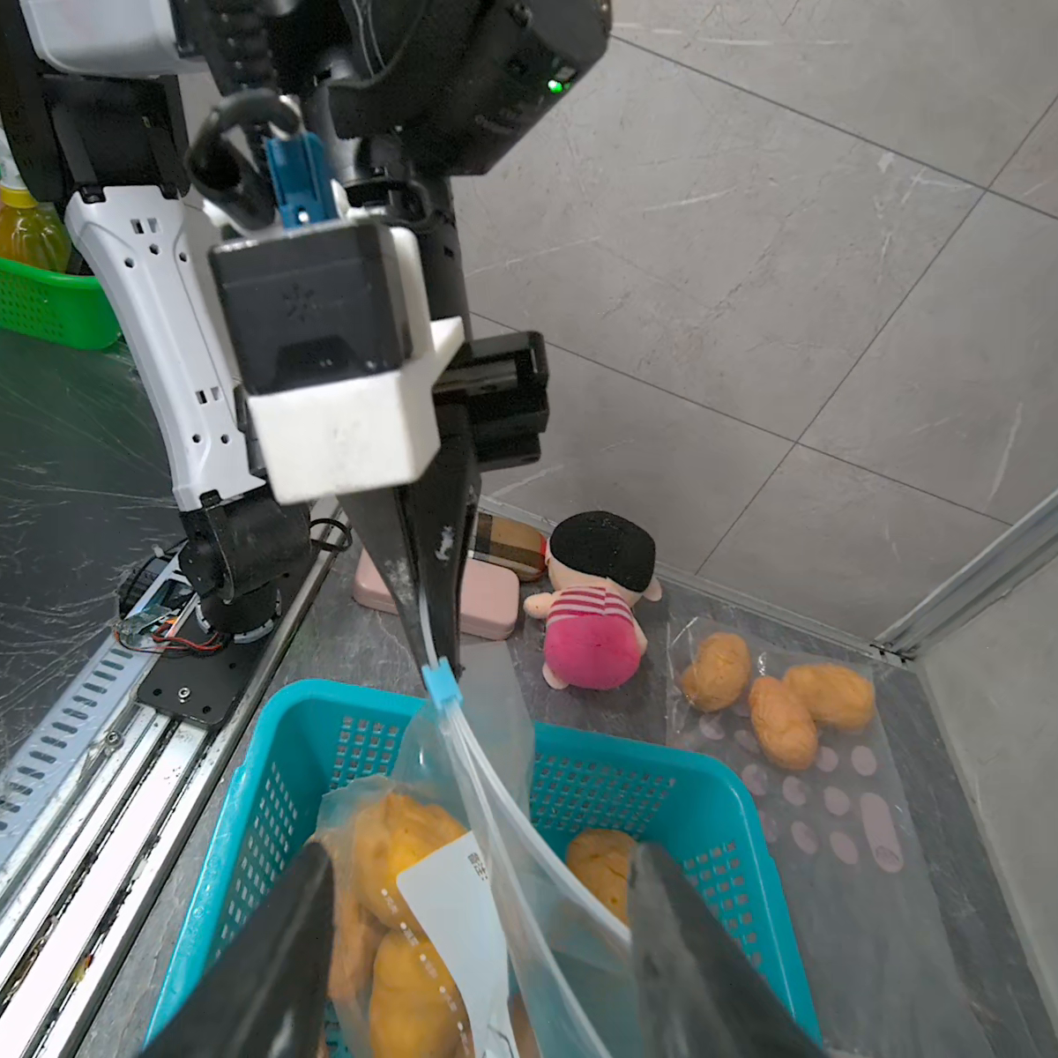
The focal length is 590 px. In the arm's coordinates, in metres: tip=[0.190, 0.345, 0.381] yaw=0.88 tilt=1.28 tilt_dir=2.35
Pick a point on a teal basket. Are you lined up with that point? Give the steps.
Teal basket: at (665, 795)
Where the gripper would land if lowered straight down: below the picture
Gap right in the picture ≈ 0.230 m
Gap up in the picture ≈ 0.159 m
Picture right, in the arm's axes = (cos(yaw), sin(yaw)) = (cos(0.88), sin(0.88)) = (0.637, 0.771)
Picture up, in the arm's axes = (-sin(yaw), cos(yaw)) = (-0.771, 0.637)
Move = gap right * picture right + gap up * picture up = 0.230 * (0.637, 0.771) + 0.159 * (-0.771, 0.637) = (0.024, 0.279) m
Goal = tip + move = (0.190, 0.345) + (0.024, 0.279) = (0.214, 0.624) m
Distance to move = sqrt(0.024^2 + 0.279^2) = 0.280 m
Lined up (within 0.02 m)? 0.280 >= 0.02, so no
